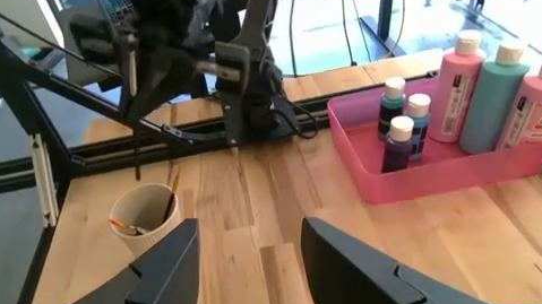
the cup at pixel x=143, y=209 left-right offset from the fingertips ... 11.0 cm to the left.
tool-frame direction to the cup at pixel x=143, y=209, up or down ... Down.
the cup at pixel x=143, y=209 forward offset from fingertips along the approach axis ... 31.6 cm.
